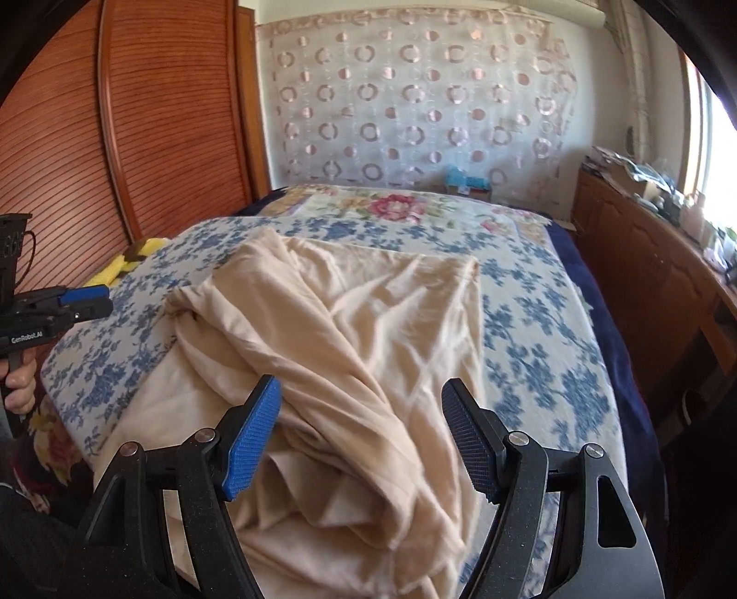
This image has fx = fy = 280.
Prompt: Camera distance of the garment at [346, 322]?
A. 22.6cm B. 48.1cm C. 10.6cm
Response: A.

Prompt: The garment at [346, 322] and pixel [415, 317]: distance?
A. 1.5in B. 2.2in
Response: B.

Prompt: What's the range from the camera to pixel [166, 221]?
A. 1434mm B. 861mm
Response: B.

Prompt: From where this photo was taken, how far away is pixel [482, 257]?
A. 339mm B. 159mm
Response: A.

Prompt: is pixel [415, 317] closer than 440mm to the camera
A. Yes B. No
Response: A.

